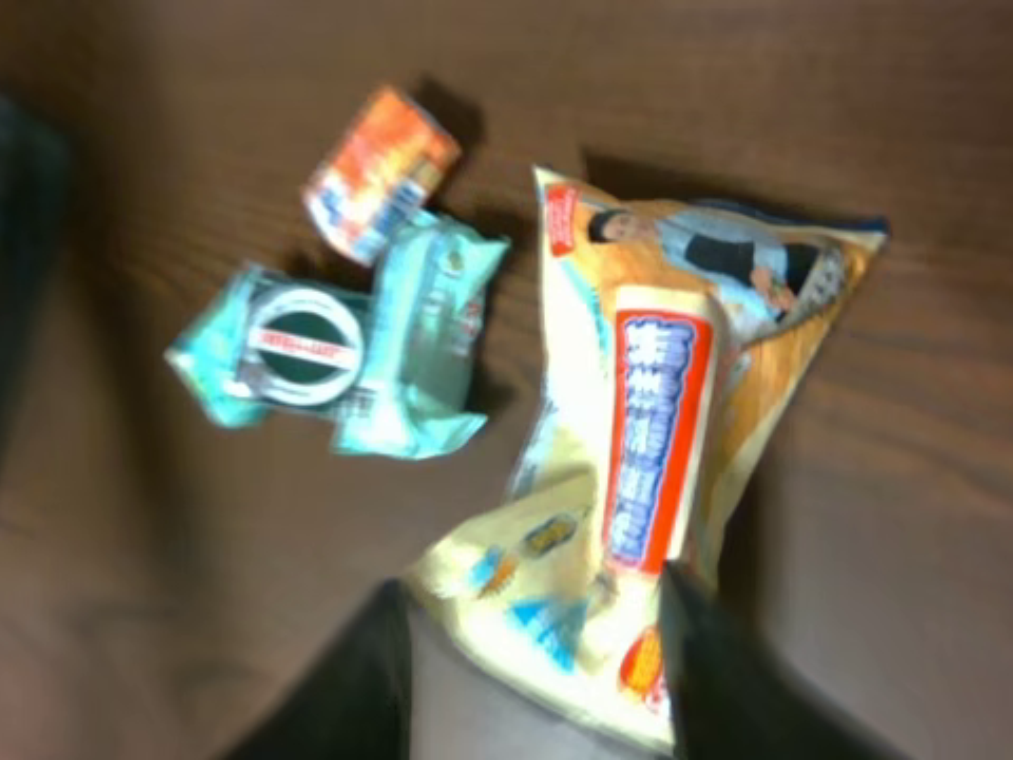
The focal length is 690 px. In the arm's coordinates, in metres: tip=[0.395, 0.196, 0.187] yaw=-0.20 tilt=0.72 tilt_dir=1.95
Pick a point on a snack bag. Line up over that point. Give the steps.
Snack bag: at (657, 423)
Going straight down, the gripper lands at: (710, 544)
Error right in the image ≈ -0.010 m
Error up in the image ≈ 0.039 m
Image right, in the arm's axes = (cos(yaw), sin(yaw)) = (cos(-0.20), sin(-0.20)) = (0.980, -0.199)
Image up, in the arm's axes = (-sin(yaw), cos(yaw)) = (0.199, 0.980)
Move = error right × image right + error up × image up = -0.010 × (0.980, -0.199) + 0.039 × (0.199, 0.980) = (-0.002, 0.040) m
New position = tip + move = (0.395, 0.196) + (-0.002, 0.040) = (0.393, 0.236) m
Length of the move = √((-0.002)² + 0.040²) = 0.040 m
Lined up before the move (within 0.02 m)? 0.040 ≥ 0.02, so no
